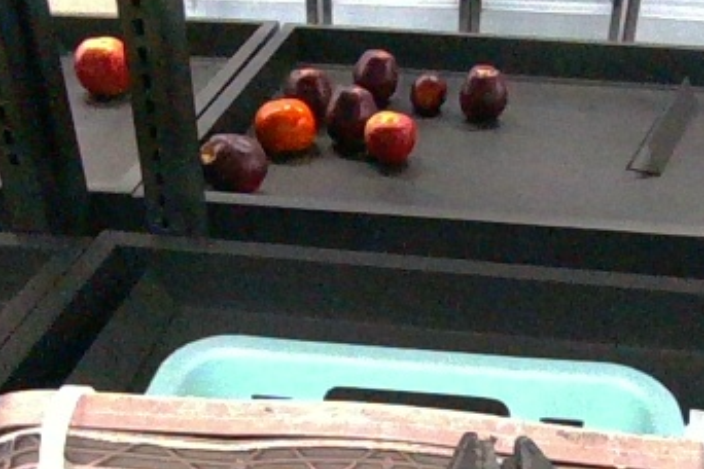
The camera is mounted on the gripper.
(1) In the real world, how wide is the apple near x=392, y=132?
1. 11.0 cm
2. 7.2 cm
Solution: 2
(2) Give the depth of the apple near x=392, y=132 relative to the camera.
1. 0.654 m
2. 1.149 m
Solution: 2
